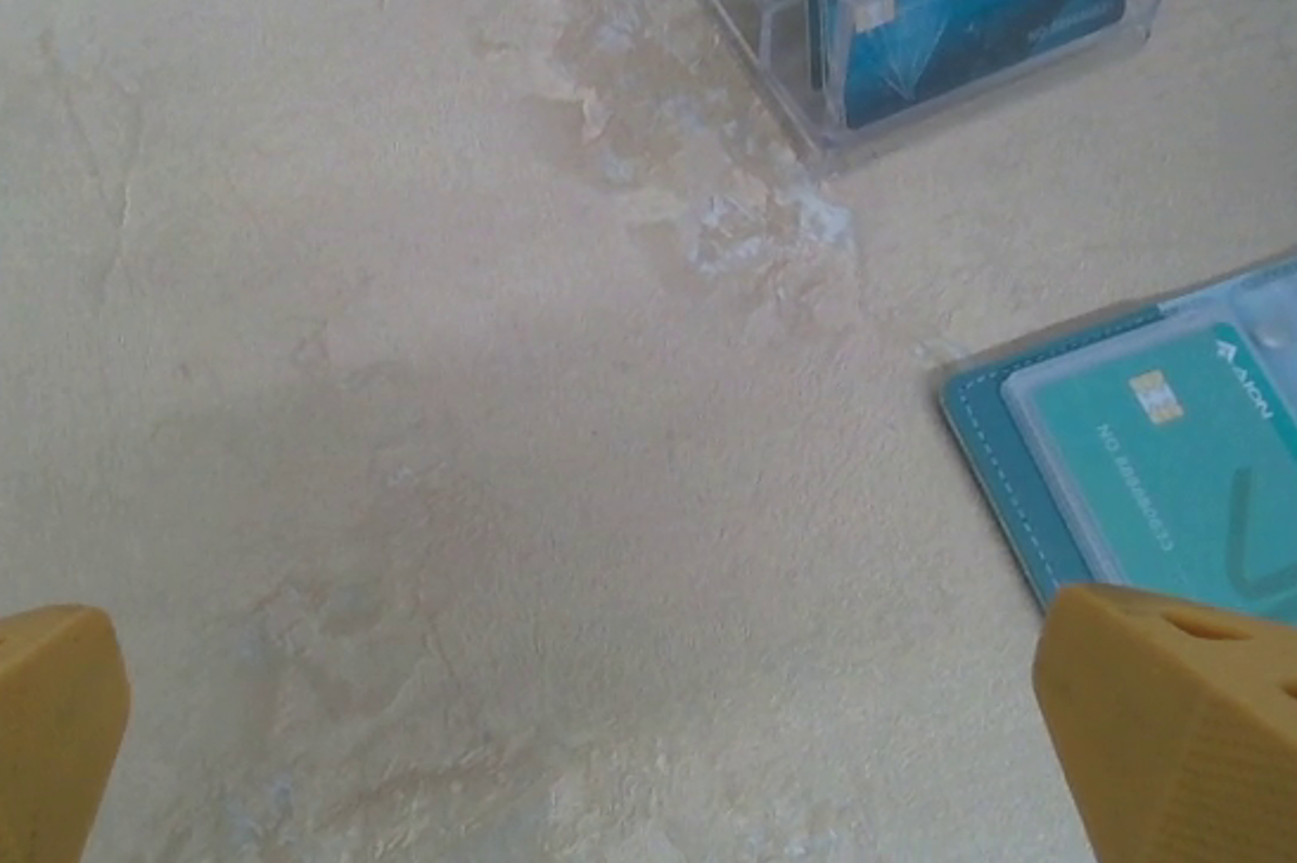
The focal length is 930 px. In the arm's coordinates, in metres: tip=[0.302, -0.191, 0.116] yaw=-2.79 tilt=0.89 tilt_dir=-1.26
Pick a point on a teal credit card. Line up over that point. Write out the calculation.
Teal credit card: at (1179, 468)
Where the gripper would land: (544, 677)
Error right in the image ≈ 0.133 m
Error up in the image ≈ 0.042 m
Image right, in the arm's axes = (cos(yaw), sin(yaw)) = (cos(-2.79), sin(-2.79)) = (-0.939, -0.344)
Image up, in the arm's axes = (-sin(yaw), cos(yaw)) = (0.344, -0.939)
Move = error right · image right + error up · image up = 0.133 · (-0.939, -0.344) + 0.042 · (0.344, -0.939) = (-0.110, -0.085) m
Target = tip + move = (0.302, -0.191) + (-0.110, -0.085) = (0.192, -0.276) m
Distance to move = √((-0.110)² + (-0.085)²) = 0.139 m
Already lined up (within 0.02 m)? 0.139 ≥ 0.02, so no
